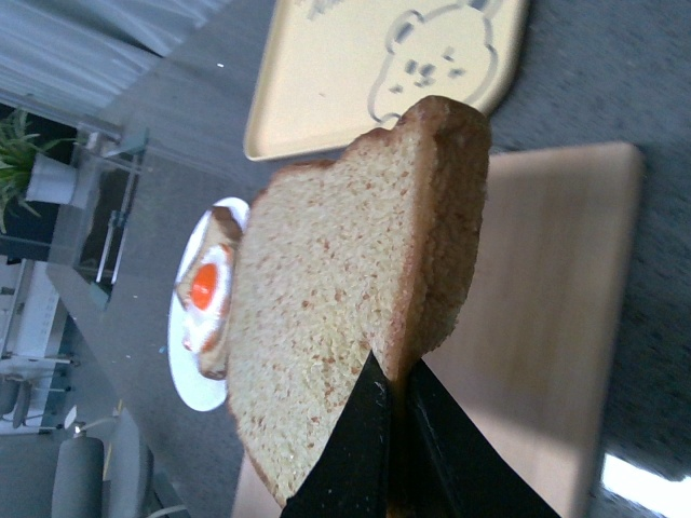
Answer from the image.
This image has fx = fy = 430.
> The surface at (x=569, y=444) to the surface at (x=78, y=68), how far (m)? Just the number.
1.375
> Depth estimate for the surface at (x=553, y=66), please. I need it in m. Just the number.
0.213
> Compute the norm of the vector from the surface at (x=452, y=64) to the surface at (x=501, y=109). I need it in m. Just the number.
0.050
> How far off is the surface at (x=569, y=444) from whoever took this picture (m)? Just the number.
0.163
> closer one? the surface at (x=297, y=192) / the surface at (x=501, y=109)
surface at (x=297, y=192)
